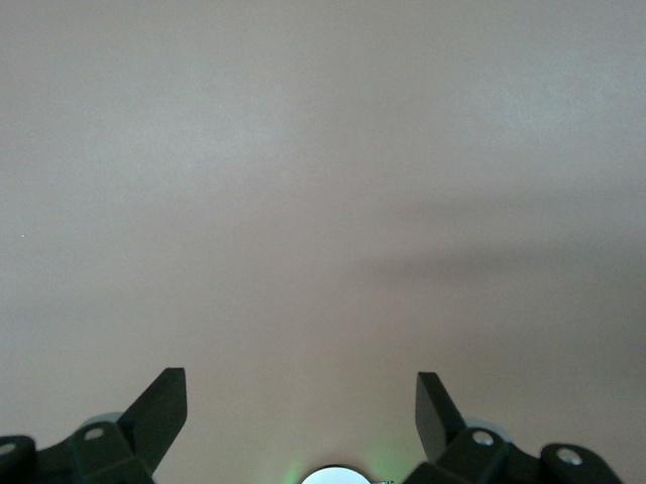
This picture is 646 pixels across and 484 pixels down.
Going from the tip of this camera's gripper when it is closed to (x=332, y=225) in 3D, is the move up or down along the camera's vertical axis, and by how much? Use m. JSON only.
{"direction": "up", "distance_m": 0.095}

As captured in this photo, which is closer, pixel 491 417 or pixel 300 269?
pixel 300 269

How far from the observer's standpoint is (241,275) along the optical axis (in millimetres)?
634

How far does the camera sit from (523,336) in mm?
649

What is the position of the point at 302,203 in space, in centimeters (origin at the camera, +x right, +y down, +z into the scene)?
(-3.7, -6.7, 60.9)

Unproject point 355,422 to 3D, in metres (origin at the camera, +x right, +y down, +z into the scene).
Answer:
(0.052, 0.312, 0.687)

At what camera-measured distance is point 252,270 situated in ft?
2.073

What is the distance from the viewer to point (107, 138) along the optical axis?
1.944ft

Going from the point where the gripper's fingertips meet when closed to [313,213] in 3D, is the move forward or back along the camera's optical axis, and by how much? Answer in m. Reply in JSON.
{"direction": "forward", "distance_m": 0.447}

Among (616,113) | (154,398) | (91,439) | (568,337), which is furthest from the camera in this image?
(568,337)

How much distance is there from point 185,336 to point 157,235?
17.6cm

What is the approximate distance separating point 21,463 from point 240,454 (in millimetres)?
697

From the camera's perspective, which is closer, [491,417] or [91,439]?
[91,439]

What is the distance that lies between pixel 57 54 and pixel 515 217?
0.730 m

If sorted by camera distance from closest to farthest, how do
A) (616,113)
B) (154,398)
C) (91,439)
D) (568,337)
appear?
(91,439) → (154,398) → (616,113) → (568,337)

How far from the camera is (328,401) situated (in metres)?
0.680

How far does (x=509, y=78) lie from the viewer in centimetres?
56.7

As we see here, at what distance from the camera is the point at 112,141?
23.36 inches

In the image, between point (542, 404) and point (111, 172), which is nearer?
point (111, 172)

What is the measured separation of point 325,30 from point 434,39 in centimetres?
15.7

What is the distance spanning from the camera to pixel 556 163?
23.27 inches

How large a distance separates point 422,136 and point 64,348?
68.9 centimetres

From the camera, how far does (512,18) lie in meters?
0.550

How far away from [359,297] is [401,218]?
0.476 ft

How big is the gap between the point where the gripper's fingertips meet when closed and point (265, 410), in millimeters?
576

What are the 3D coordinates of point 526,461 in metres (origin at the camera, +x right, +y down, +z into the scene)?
(0.053, 0.057, 0.103)

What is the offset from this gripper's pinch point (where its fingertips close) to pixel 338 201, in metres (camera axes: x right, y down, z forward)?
(0.030, -0.132, 0.443)
